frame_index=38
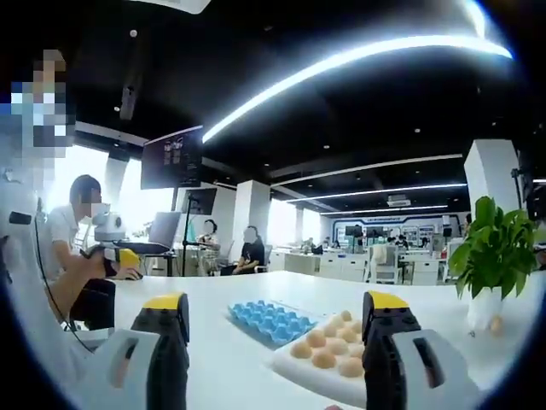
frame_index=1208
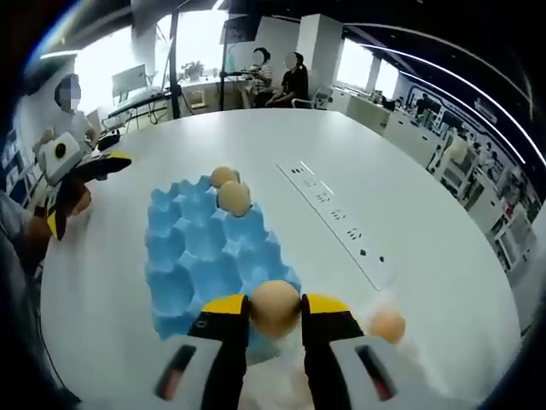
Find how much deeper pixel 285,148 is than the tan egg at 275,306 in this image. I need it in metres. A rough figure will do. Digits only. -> 0.3
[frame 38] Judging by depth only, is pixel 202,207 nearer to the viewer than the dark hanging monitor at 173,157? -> No
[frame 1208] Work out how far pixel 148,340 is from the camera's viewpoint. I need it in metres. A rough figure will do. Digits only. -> 0.1
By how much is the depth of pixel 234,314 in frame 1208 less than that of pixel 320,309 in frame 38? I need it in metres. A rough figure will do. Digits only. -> 0.5
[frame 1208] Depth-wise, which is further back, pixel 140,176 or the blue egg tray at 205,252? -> pixel 140,176
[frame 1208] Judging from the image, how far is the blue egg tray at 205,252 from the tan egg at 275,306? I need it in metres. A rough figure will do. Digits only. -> 0.1
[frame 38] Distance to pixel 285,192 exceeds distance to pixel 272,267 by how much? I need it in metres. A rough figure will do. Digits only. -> 2.2
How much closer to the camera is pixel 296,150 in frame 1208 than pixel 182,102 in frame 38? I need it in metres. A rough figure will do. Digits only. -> 1.8
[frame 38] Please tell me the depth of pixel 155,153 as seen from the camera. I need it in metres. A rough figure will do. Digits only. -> 1.0
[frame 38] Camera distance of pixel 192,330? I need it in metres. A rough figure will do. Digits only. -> 0.3
